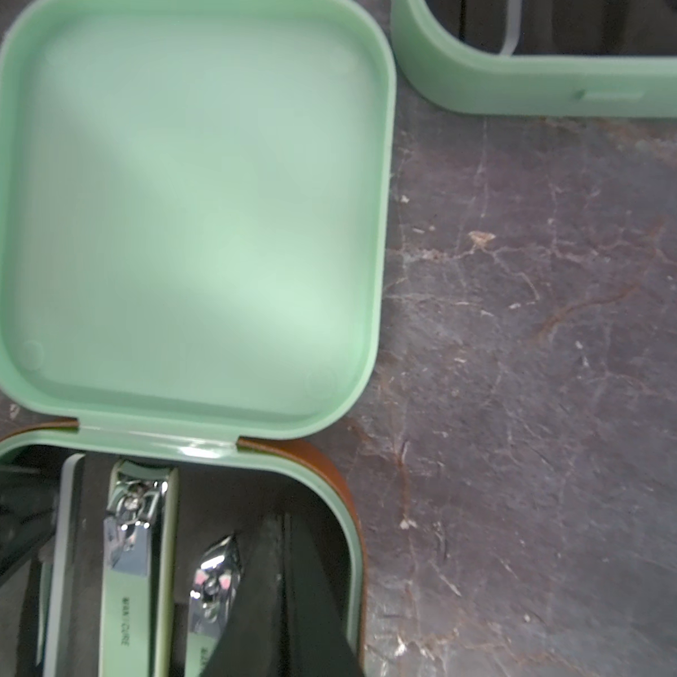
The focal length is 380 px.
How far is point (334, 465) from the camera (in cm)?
11.2
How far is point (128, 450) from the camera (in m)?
0.096
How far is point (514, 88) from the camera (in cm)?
9.9
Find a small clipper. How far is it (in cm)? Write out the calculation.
Pixel: (141, 509)
Endpoints: (103, 568), (172, 571)
Apparent size = √((172 - 103)² + (571 - 568)²) = 69 px
Real size ≈ 1.8 cm
Distance from the camera = focal length × real size / apparent size = 380 × 1.8 / 69 = 9.9 cm
